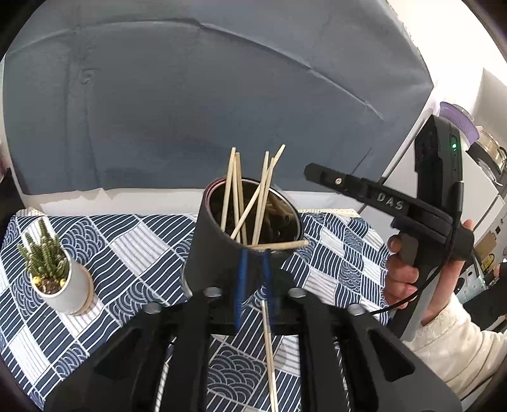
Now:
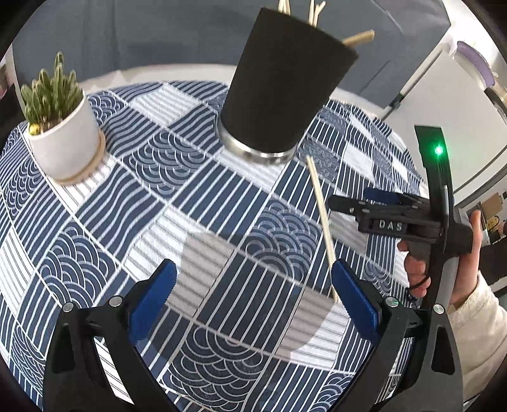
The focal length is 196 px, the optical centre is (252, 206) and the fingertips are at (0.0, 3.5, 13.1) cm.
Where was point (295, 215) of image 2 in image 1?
[243, 357]
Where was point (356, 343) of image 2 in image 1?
out of view
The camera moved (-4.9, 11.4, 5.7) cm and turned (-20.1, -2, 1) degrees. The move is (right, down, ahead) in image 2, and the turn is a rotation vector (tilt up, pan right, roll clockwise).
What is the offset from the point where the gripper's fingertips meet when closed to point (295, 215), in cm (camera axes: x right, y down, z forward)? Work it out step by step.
Same point in image 1: (243, 357)
Lens distortion: too large to triangulate
Depth by eye: about 21.2 cm
Right of the camera: about 4.8 cm
Down from the camera: about 1.0 cm
From the fingertips = (right, down, depth) - fingertips = (4.8, 1.0, 21.2) - (0.0, 3.5, 13.1) = (4.8, -2.5, 8.1) cm
Between the fingers? no
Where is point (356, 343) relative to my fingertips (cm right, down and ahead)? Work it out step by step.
Same point in image 1: out of view, so can't triangulate
Depth by eye: about 16.2 cm
Right of the camera: about 12.2 cm
Down from the camera: about 16.0 cm
From the fingertips = (right, down, depth) - fingertips = (12.2, 16.0, 16.2) - (0.0, 3.5, 13.1) = (12.2, 12.5, 3.1) cm
Between the fingers? no
